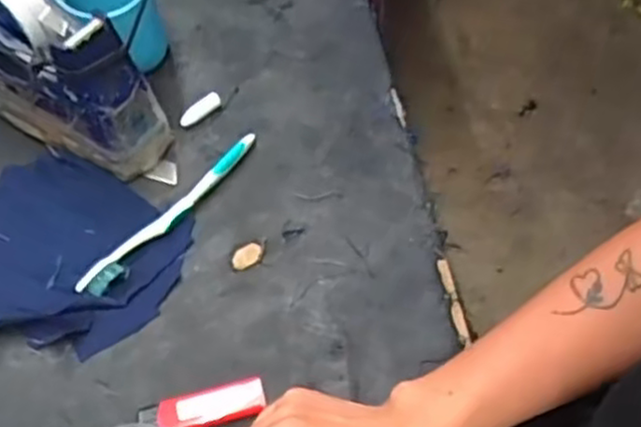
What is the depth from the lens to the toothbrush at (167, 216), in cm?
54.4
